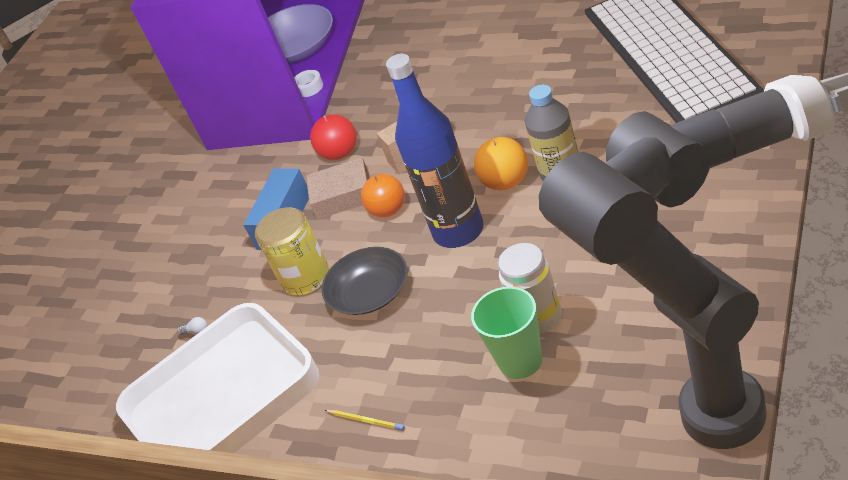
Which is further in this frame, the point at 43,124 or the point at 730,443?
the point at 43,124

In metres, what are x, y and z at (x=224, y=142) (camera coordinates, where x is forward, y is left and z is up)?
(1.931, 0.332, 0.162)

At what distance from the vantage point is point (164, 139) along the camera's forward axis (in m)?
2.008

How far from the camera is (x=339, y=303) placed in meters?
1.596

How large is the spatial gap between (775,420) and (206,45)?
1005 millimetres

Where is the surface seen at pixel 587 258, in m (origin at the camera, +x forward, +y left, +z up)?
(1.542, -0.217, -0.025)

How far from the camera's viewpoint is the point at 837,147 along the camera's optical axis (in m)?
2.883

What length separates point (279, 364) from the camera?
5.106 feet

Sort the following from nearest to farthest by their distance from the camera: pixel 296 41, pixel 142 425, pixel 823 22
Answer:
pixel 142 425 → pixel 823 22 → pixel 296 41

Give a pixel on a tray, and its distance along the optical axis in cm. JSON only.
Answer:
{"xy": [221, 384], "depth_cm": 156.0}

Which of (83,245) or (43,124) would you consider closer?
(83,245)

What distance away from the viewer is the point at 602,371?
1406 millimetres

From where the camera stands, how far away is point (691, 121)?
1.164 metres

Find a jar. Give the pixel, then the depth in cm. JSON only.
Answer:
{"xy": [533, 280], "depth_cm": 140.7}

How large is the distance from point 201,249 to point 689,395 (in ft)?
2.651

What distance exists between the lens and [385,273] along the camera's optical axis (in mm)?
1620

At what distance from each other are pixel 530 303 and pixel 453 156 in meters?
0.245

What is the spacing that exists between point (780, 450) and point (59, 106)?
1.566 meters

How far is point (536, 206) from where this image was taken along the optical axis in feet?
5.374
